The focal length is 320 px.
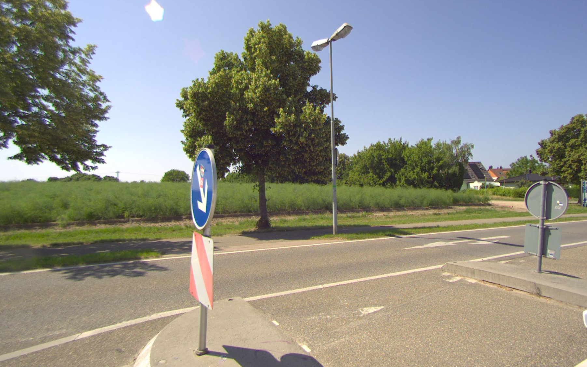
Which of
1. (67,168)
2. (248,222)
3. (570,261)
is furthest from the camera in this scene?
(248,222)

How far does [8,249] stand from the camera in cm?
885

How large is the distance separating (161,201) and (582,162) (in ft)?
129

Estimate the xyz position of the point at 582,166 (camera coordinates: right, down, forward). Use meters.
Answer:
(29.04, -1.67, 32.58)

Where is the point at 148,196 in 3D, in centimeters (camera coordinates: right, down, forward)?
(-977, 84, 2132)

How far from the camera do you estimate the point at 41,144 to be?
8.97m

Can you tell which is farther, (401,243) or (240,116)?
(240,116)

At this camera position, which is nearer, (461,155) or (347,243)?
(347,243)

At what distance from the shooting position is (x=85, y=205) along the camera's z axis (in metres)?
16.2

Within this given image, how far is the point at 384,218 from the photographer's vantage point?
759 inches

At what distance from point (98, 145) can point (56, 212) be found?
881 centimetres

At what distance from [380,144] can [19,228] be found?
2732 inches

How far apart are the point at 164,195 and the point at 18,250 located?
13147 mm

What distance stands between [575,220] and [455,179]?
55445mm

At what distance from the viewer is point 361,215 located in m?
21.0

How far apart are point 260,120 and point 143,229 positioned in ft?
25.0

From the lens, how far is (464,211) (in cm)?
2573

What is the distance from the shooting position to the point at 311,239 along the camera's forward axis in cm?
918

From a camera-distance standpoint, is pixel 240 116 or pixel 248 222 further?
pixel 248 222

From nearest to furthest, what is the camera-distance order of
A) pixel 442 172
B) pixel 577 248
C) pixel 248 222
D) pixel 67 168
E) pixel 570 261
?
pixel 570 261, pixel 577 248, pixel 67 168, pixel 248 222, pixel 442 172

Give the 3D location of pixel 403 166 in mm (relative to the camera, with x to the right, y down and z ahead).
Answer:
(24713, -3703, 72378)

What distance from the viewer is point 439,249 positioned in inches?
300

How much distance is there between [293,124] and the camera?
11.4 m
